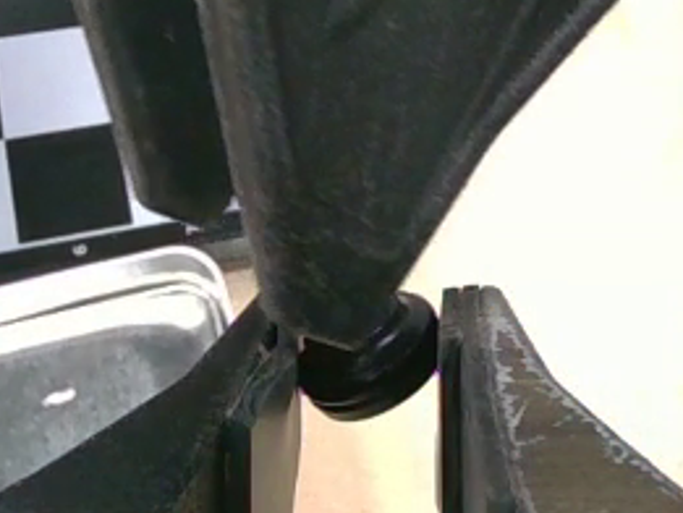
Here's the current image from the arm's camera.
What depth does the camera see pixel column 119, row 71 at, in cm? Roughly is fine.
13
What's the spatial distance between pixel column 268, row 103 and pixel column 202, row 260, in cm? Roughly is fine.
21
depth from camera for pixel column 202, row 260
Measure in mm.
308
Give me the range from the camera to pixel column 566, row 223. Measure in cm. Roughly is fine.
36
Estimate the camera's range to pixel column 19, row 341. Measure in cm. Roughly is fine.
33
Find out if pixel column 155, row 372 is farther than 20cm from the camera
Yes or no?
Yes
